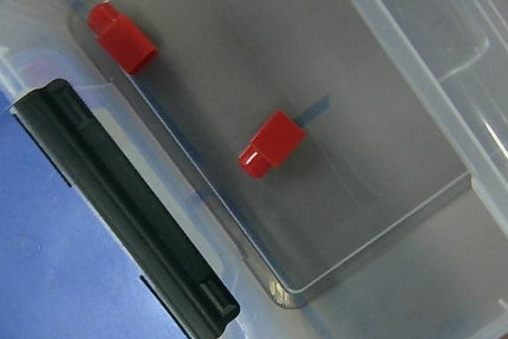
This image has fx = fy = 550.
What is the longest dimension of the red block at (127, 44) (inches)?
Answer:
The object referred to as the red block at (127, 44) is roughly 2.4 in long.
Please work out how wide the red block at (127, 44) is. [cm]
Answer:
The true width of the red block at (127, 44) is 3.0 cm.
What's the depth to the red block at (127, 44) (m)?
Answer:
In this image, the depth of the red block at (127, 44) is roughly 0.438 m.
